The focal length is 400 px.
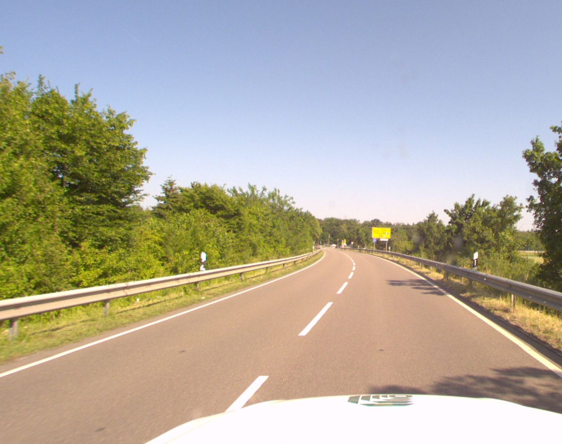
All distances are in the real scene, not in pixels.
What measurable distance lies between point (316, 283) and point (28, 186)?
30.2 feet

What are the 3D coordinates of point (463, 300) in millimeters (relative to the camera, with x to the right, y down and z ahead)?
(4806, 2041, 9557)

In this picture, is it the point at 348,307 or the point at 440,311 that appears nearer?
the point at 440,311

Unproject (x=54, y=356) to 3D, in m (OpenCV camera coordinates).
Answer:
(-3.11, 1.94, 6.56)

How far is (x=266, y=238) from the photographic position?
34.6 metres

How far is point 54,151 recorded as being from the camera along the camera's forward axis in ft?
42.7

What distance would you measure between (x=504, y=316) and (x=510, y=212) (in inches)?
667

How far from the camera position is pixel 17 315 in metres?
7.18

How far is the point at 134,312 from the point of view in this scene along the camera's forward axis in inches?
388

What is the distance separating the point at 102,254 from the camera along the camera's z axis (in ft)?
41.3

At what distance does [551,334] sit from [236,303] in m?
7.92

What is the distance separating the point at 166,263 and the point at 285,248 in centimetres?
2375

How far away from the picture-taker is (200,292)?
13057 millimetres

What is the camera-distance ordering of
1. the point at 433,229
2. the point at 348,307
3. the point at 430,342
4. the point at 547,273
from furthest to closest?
the point at 433,229, the point at 547,273, the point at 348,307, the point at 430,342

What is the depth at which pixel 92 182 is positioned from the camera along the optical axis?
13197 millimetres

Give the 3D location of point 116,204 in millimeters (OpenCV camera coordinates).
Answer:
(-5352, -538, 15488)

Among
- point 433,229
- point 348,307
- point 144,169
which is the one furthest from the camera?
point 433,229

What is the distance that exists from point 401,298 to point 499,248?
14580mm

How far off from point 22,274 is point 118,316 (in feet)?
7.87

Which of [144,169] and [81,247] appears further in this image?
[144,169]

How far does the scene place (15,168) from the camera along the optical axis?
10.4 metres

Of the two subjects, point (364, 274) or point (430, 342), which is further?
point (364, 274)

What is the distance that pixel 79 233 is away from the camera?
12.8 meters
